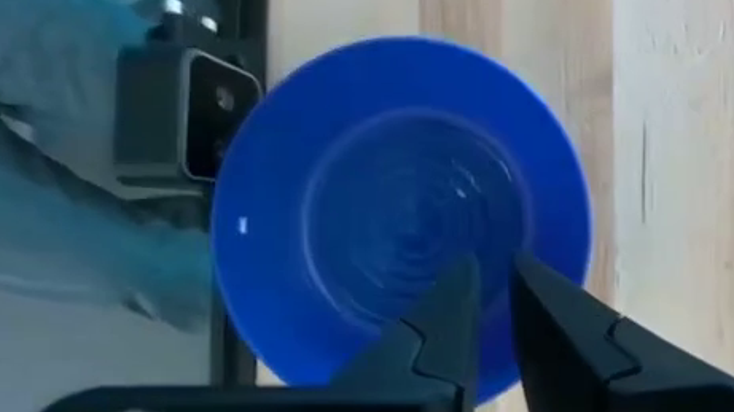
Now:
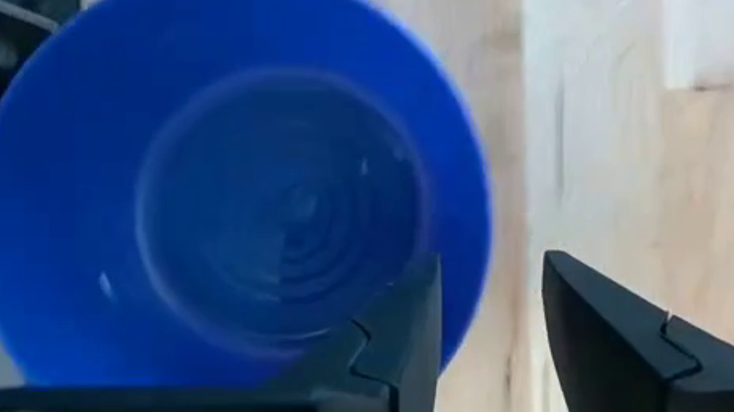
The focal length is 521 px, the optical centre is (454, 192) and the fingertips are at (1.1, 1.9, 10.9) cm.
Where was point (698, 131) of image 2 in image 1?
out of view
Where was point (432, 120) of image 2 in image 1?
[543, 151]
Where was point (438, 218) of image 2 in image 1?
[540, 232]
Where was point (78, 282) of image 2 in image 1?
[268, 273]
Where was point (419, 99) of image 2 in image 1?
[533, 134]
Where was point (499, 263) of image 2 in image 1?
[593, 274]
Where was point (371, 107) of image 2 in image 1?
[488, 139]
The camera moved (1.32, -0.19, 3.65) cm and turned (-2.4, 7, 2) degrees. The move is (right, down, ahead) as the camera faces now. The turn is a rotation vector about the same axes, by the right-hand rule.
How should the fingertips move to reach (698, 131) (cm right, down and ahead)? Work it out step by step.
Same point in image 1: out of view, so can't triangulate
Estimated depth ≈ 16.8 cm
Right of the camera = (x - centre x) * depth / focal length = (698 - 454) * 16.8 / 521 = 7.9 cm
Down from the camera = (y - centre y) * depth / focal length = (131 - 192) * 16.8 / 521 = -2.0 cm
From the fingertips = (right, down, depth) - fingertips = (7.9, -2.0, 16.8) - (1.1, 1.9, 10.9) = (6.8, -3.9, 5.9) cm
Is that point where the fingertips would close? no
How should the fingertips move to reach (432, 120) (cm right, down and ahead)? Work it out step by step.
Same point in image 1: (543, 151)
Lens distortion: small
Corrected for the turn = (543, 151) rotated by (2.4, -7, -2) degrees = (477, 128)
Parallax in x = 477 - 432 = 45 px
Pixels from centre = 477 - 454 = 23 px
Depth = (focal length * move right - pixels from centre * move ahead) / parallax = (521 * 1.32 - 23 * 3.65) / 45 = (687.72 - 83.95) / 45 = 603.77 / 45 = 13.4 cm
Right of the camera = (x - centre x) * depth / focal length = (432 - 454) * 13.4 / 521 = -0.6 cm
Down from the camera = (y - centre y) * depth / focal length = (120 - 192) * 13.4 / 521 = -1.9 cm
From the fingertips = (right, down, depth) - fingertips = (-0.6, -1.9, 13.4) - (1.1, 1.9, 10.9) = (-1.7, -3.8, 2.5) cm
Is that point where the fingertips would close? no
